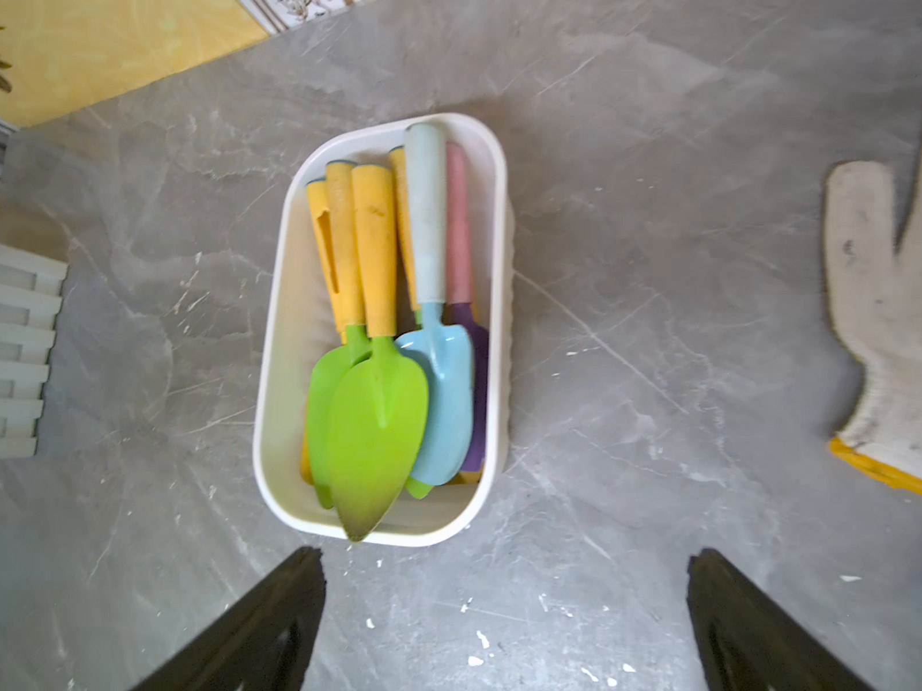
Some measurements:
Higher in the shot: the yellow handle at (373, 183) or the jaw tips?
The yellow handle at (373, 183)
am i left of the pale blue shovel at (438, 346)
No
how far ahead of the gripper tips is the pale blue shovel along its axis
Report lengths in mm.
Approx. 152 mm
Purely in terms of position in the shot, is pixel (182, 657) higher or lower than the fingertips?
Lower
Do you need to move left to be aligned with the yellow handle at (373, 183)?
Yes
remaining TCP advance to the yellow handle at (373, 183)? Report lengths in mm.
Approx. 197 mm
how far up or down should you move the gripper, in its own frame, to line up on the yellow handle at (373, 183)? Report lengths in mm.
Up 65 mm
